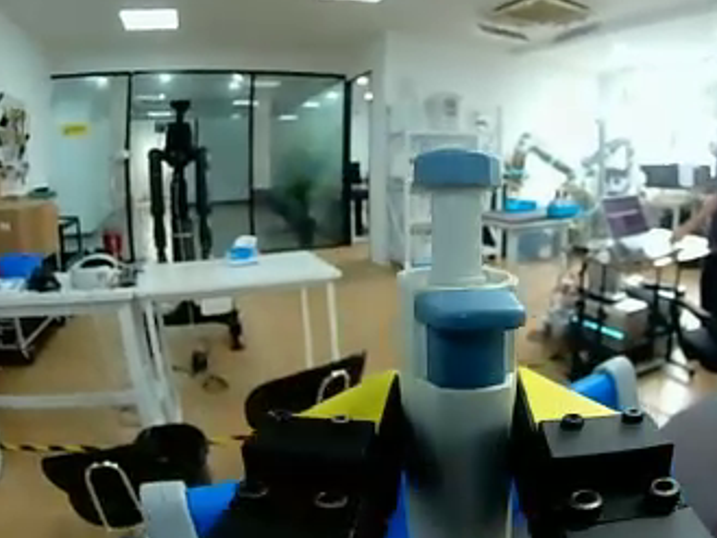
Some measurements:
Question: Need to know how much deeper pixel column 179, row 284 is than pixel column 430, row 166.
[A] 0.8 m
[B] 1.6 m
Answer: [B]

Question: How far away does pixel column 426, row 245 sit from the point where this was shot?
[A] 10.2 m
[B] 4.7 m
Answer: [B]

Question: From this vantage point, how far off is pixel column 399, row 179?
[A] 9.7 m
[B] 4.7 m
[C] 6.8 m
Answer: [B]

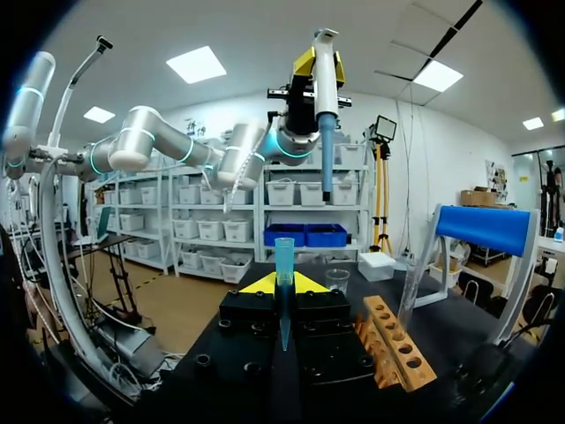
Question: How far away does pixel column 199, row 193 sit from the point where this was shot?
[A] 1.3 m
[B] 2.1 m
[C] 0.6 m
[D] 0.9 m
Answer: [B]

Question: From this vantage point, how far off is pixel column 340, row 135?
[A] 1.5 m
[B] 2.3 m
Answer: [B]

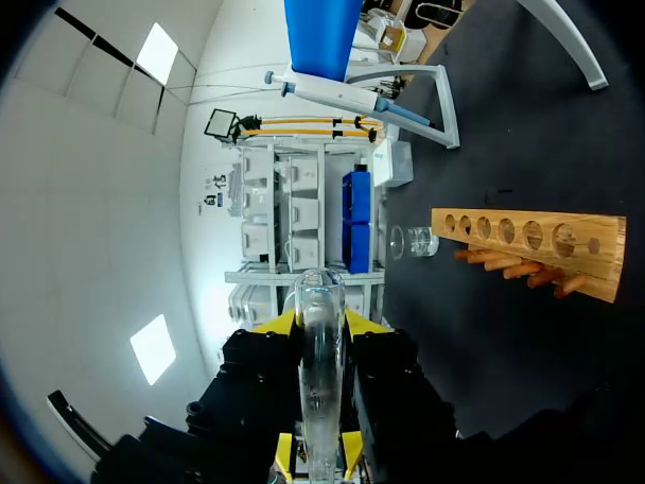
Question: How far away does pixel column 184, row 296 sit from the point where this was shot?
[A] 2.4 m
[B] 1.5 m
Answer: [A]

Question: From this vantage point, how far off is pixel column 414, row 312?
[A] 0.5 m
[B] 0.3 m
Answer: [A]

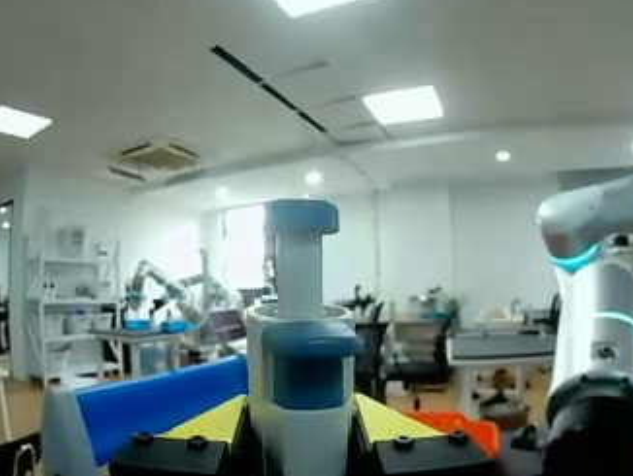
Question: How far away does pixel column 501, row 70 sit from the point where this was shot?
[A] 2.8 m
[B] 2.0 m
[C] 1.4 m
Answer: [A]

Question: From this vantage point, how far off is pixel column 92, row 214?
[A] 2.0 m
[B] 1.3 m
[C] 3.1 m
[D] 4.8 m
Answer: [D]

